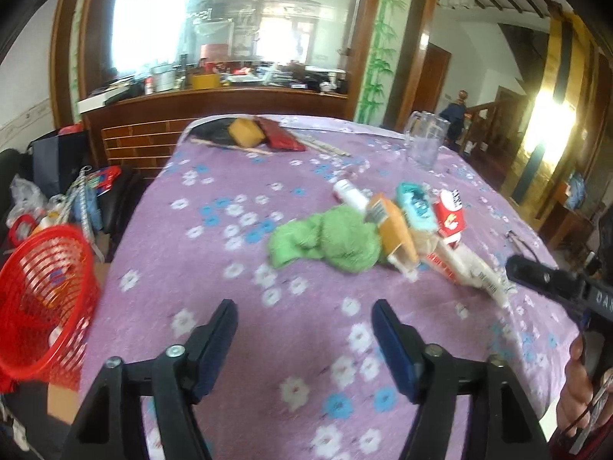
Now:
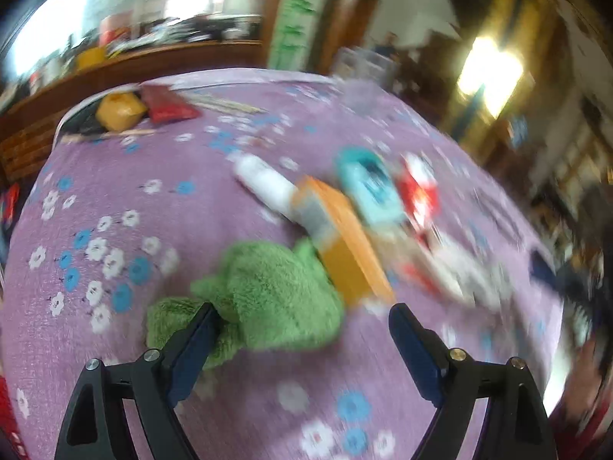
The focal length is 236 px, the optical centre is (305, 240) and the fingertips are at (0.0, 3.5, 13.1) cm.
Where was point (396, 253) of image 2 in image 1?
[428, 248]
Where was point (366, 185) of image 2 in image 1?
[413, 204]
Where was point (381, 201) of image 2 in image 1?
[422, 215]
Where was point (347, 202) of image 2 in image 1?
[399, 211]
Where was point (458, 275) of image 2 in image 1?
[473, 269]
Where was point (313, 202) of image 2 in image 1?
[378, 204]
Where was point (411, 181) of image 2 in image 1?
[443, 205]
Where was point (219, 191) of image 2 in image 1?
[323, 197]
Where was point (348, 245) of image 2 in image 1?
[396, 225]
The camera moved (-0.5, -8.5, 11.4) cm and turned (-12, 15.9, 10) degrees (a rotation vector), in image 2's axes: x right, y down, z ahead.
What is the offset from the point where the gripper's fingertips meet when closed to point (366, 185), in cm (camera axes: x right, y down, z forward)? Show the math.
Same point in image 1: (413, 204)
Lens distortion: too large to triangulate
Depth by eye ~ 19.7 cm
Right of the camera ~ 5.4 cm
Down from the camera ~ -4.9 cm
From the fingertips = (right, down, depth) - fingertips = (5.4, -4.9, 19.7) - (0.0, 3.5, 13.1) = (5.4, -8.4, 6.6) cm
Would the fingertips close on that exact spot? no
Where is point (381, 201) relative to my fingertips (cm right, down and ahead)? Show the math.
Same point in image 1: (422, 215)
Lens distortion: too large to triangulate
Depth by eye ~ 19.8 cm
Right of the camera ~ 6.7 cm
Down from the camera ~ -3.4 cm
From the fingertips = (right, down, depth) - fingertips = (6.7, -3.4, 19.8) - (0.0, 3.5, 13.1) = (6.7, -6.9, 6.7) cm
Would the fingertips close on that exact spot? no
